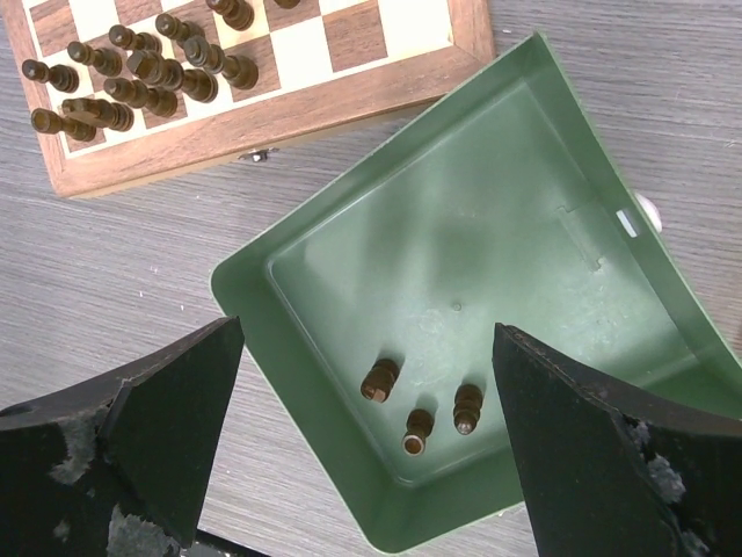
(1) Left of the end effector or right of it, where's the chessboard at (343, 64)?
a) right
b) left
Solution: b)
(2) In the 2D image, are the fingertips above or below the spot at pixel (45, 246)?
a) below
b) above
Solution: a)
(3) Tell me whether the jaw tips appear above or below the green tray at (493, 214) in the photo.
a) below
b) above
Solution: a)
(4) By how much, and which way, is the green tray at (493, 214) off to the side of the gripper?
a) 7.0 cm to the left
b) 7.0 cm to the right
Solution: b)
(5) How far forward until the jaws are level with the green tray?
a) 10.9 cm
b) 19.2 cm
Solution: a)
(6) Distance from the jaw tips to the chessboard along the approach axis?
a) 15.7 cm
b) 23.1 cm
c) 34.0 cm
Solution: a)
